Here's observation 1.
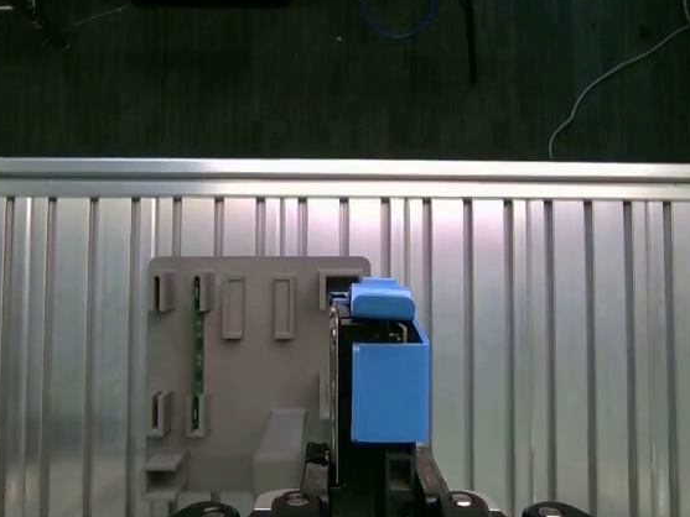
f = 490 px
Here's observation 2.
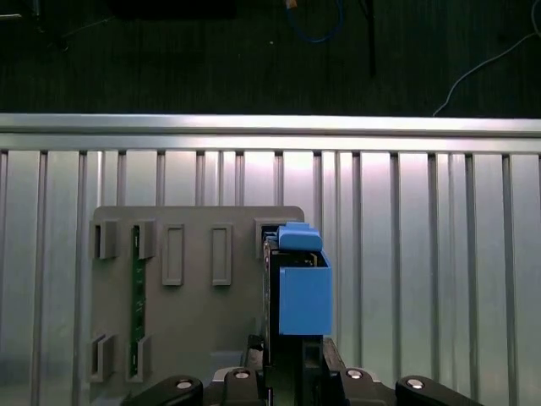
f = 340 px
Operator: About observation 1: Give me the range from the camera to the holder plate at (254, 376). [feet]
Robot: 1.5
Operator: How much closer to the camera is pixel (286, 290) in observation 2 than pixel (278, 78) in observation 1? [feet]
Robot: 3.8
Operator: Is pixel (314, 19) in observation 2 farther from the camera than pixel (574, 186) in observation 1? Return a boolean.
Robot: True
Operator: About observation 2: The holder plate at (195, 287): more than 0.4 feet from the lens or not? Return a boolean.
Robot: True
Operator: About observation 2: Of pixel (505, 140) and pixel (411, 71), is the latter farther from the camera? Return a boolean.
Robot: True
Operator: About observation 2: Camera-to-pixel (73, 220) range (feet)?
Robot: 1.1
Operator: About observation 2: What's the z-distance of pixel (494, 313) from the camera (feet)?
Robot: 1.1
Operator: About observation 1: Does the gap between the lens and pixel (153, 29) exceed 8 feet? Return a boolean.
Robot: False
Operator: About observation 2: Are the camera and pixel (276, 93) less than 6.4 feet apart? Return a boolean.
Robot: True
